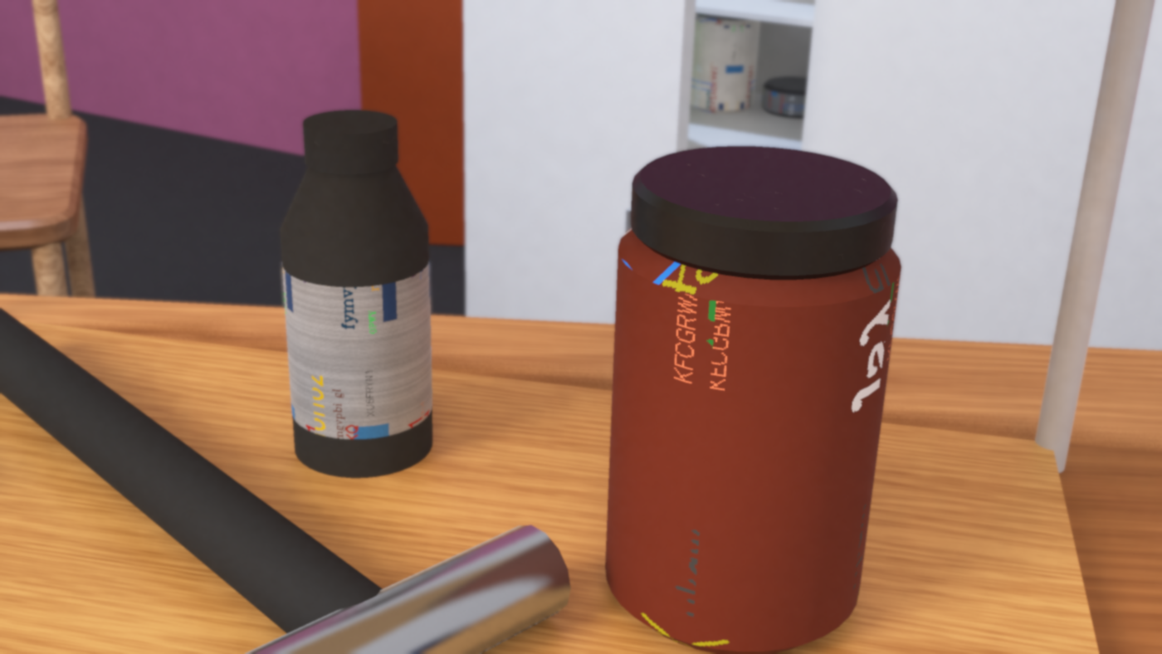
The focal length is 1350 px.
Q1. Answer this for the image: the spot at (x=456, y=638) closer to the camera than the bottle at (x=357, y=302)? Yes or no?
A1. yes

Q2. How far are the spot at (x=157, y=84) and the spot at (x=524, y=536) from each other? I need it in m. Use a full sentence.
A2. The distance of the spot at (x=157, y=84) from the spot at (x=524, y=536) is about 3.129 metres.

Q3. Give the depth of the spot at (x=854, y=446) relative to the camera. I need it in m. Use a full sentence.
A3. From where the picture was taken, the spot at (x=854, y=446) is about 0.352 metres away.

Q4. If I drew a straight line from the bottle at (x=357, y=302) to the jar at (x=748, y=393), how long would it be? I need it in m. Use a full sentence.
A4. The vector from the bottle at (x=357, y=302) to the jar at (x=748, y=393) has a length of 0.150 metres.

